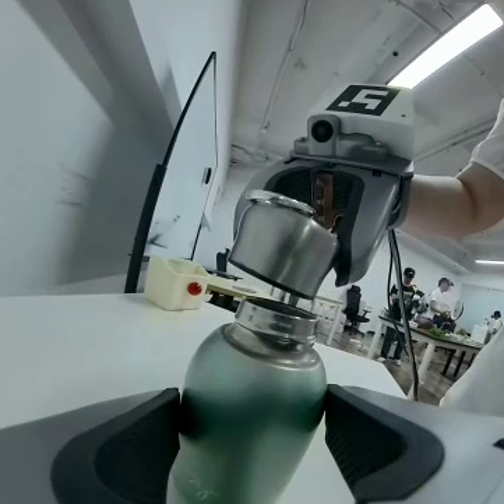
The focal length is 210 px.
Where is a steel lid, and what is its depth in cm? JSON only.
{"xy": [284, 243], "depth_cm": 8.3}
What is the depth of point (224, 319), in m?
0.50
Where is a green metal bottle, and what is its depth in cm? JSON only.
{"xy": [247, 413], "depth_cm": 8.0}
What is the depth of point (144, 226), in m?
0.64
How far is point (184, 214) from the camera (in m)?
1.16
